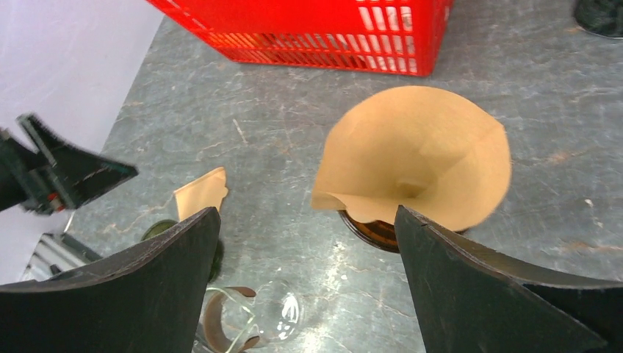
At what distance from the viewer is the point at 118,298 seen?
7.1 cm

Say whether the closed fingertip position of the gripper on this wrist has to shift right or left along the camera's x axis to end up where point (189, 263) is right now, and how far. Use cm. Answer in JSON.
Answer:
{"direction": "left", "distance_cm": 4.1}

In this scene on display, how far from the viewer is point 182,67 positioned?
2.253ft

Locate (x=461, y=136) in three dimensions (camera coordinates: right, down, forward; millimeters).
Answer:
(99, -26, 206)

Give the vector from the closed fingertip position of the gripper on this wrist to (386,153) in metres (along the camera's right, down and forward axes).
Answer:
(0.060, -0.035, 0.089)

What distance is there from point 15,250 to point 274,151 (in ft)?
2.122

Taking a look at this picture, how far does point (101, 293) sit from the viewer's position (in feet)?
0.215

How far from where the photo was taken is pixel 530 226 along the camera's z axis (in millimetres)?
352

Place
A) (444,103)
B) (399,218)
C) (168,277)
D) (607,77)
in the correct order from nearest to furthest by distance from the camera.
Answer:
1. (168,277)
2. (399,218)
3. (444,103)
4. (607,77)

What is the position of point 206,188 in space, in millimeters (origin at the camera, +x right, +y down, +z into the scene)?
(-182, 20, 558)

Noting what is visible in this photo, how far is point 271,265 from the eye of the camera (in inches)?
18.45

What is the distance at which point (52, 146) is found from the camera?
0.310m

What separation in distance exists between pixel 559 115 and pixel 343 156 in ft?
1.047

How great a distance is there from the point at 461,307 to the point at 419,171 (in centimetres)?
17.6

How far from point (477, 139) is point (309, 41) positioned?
31.2 cm

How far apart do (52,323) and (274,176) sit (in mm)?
457

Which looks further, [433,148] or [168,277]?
[433,148]

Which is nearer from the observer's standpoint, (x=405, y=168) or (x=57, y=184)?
(x=405, y=168)

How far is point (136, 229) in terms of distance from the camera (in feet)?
1.984

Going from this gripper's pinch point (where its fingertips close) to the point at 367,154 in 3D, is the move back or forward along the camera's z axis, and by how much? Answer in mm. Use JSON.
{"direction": "forward", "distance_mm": 81}

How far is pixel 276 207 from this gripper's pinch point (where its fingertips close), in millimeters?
348

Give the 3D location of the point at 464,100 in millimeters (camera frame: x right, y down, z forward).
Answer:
(94, -47, 192)

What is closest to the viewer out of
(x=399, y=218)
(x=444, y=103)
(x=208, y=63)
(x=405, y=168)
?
(x=399, y=218)

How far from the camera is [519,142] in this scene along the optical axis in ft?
1.248

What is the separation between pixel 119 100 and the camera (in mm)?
794

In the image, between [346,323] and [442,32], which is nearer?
[346,323]

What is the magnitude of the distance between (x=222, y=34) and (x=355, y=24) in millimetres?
236
